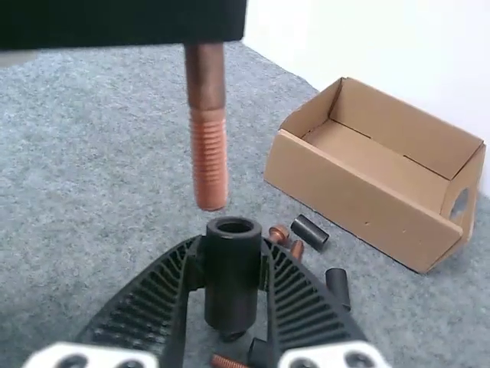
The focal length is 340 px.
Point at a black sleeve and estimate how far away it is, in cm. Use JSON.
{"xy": [231, 277], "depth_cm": 12.1}
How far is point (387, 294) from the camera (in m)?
0.313
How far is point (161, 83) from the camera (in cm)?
47.7
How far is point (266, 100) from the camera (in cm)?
50.6
